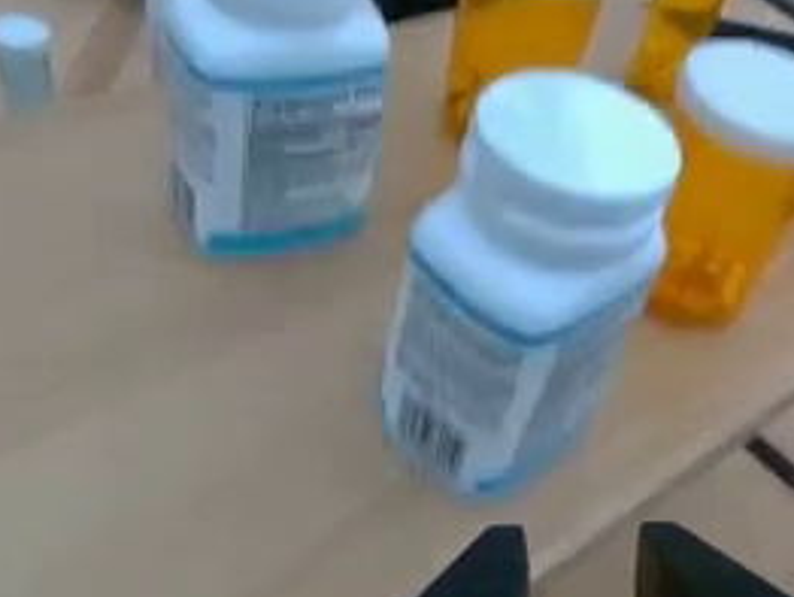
Should the camera swing right or left to bring the white-capped bottle seen at [534, 240] toward the centre of the view?
(a) right (b) left
a
After mirroring the image left-to-right, is the white-capped bottle seen at [534, 240] on the left or right side?
(a) right (b) left
b
